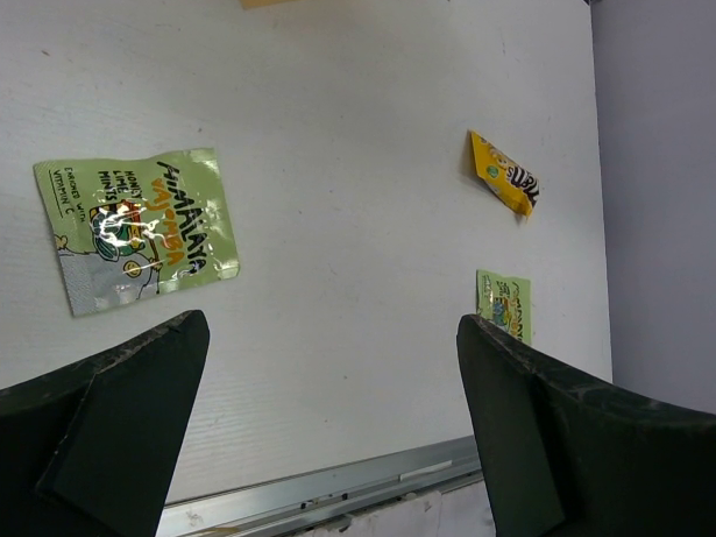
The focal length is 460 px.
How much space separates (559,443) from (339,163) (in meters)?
0.340

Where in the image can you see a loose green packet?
(135, 226)

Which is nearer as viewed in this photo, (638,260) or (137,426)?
(137,426)

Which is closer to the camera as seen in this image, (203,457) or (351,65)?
(203,457)

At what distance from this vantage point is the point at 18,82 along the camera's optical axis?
24.6 centimetres

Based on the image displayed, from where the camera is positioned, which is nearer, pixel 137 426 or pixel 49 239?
pixel 137 426

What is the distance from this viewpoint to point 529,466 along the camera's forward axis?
91mm

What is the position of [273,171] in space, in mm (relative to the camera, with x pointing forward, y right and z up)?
(348, -65, 74)

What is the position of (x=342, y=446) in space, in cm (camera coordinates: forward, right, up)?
(36.8, -1.2, -14.4)

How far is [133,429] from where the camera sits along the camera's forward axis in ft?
0.325

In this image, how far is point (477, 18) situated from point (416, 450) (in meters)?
0.496

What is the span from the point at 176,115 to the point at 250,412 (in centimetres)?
21.0

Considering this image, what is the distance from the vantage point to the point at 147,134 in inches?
11.40

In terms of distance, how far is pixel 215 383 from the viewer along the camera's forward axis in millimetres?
305

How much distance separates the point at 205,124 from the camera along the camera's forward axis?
316mm

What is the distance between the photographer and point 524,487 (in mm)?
94

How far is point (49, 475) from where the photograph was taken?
0.072m

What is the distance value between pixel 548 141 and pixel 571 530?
651 mm
